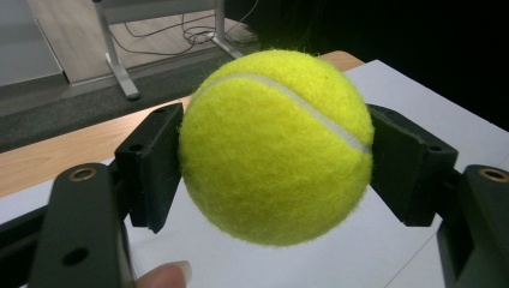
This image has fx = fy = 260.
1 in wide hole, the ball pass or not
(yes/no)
no
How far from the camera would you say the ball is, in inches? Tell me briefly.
Depth: 3.1 in.
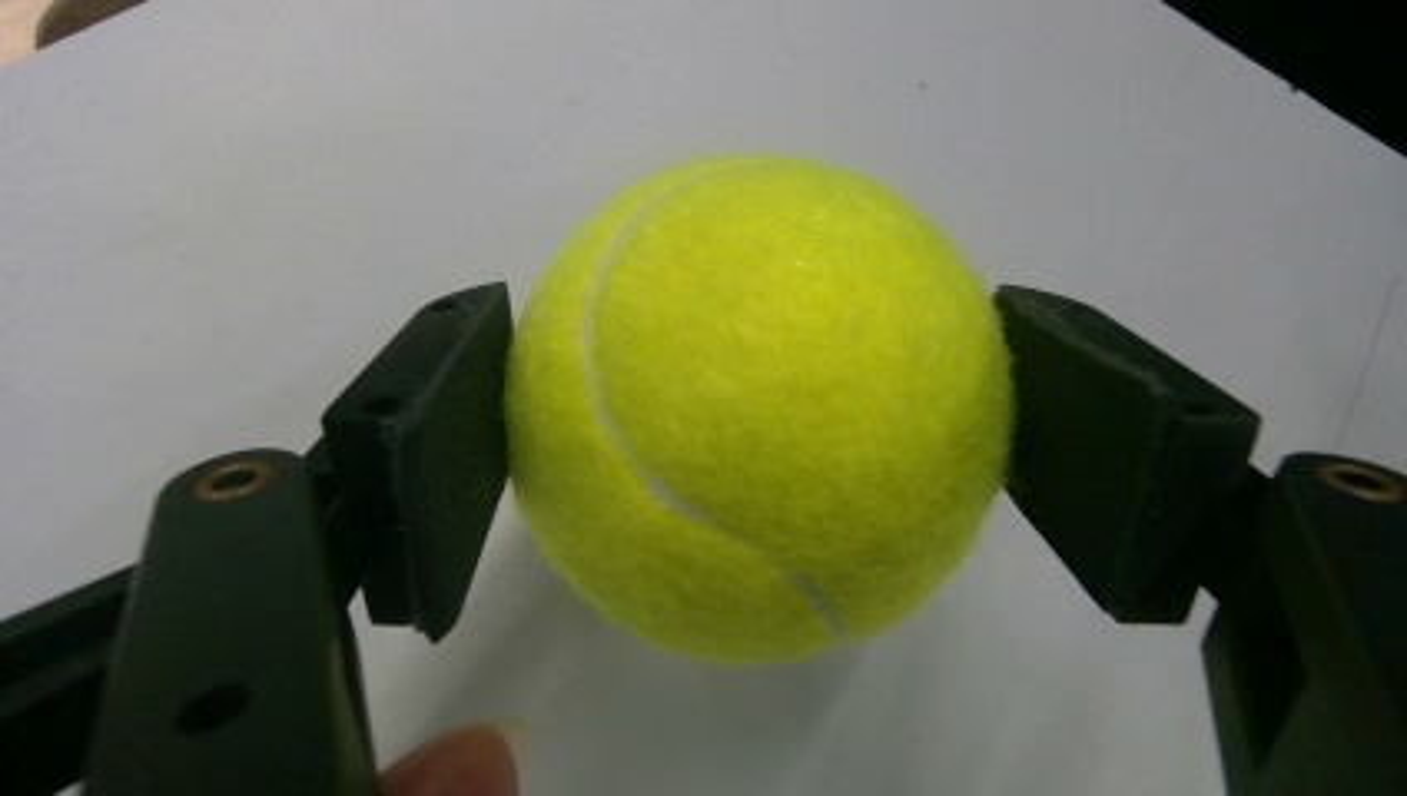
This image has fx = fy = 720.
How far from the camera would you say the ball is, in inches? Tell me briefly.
Depth: 3.3 in.
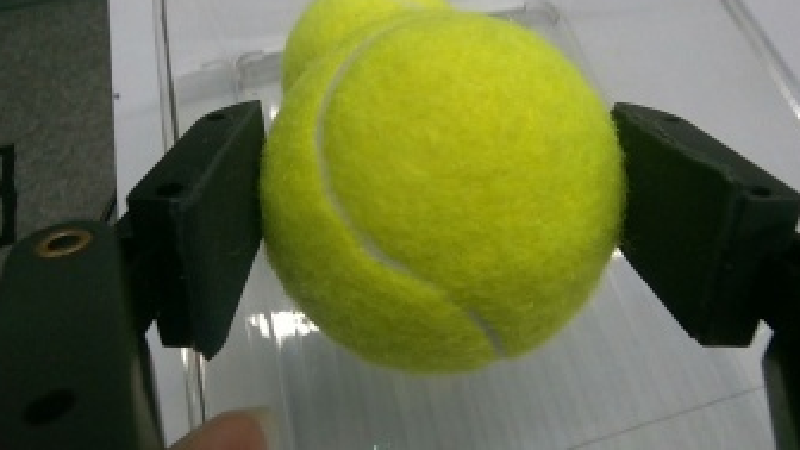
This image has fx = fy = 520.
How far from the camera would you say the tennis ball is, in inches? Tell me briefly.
Depth: 3.3 in.
